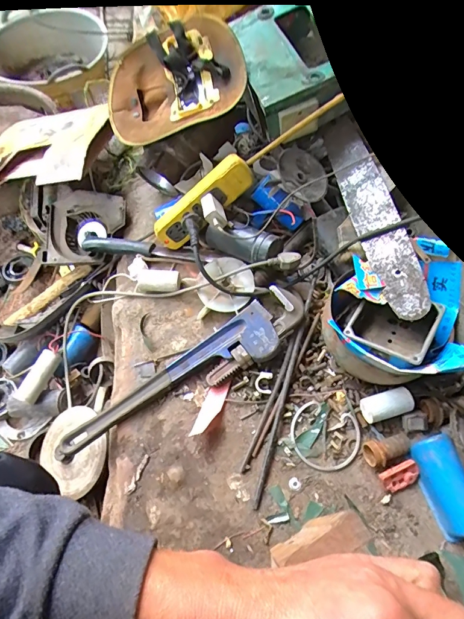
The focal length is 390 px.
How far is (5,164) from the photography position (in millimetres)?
805

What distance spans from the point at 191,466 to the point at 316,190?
18.79 inches

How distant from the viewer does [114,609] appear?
0.197m

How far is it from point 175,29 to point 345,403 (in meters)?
0.634

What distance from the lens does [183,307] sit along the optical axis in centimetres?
66.4

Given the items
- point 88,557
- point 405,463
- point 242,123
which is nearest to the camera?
point 88,557

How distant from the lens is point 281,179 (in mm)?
629

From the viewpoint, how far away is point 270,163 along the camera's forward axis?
63.9 centimetres

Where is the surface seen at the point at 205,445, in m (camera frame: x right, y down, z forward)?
(-0.038, 0.196, 0.560)

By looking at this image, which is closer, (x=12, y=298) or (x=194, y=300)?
(x=194, y=300)

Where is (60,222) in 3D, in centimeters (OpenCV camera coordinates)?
(-36.7, -18.5, 83.1)

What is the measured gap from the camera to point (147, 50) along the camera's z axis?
2.129 ft

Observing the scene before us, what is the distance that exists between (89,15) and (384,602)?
1.552 metres

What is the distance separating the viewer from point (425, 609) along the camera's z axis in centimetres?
20.4

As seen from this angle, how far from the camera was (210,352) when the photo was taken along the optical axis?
595 mm

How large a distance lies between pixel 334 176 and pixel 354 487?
488mm

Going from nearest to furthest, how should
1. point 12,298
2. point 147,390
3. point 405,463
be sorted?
point 405,463
point 147,390
point 12,298

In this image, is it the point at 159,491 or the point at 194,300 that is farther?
the point at 194,300

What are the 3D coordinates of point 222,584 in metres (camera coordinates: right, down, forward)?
(-0.005, 0.148, 0.208)

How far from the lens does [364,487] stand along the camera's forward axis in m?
0.520

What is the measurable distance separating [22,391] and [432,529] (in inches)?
26.57

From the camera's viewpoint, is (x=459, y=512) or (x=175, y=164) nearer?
(x=459, y=512)

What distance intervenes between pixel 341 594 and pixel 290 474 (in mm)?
348
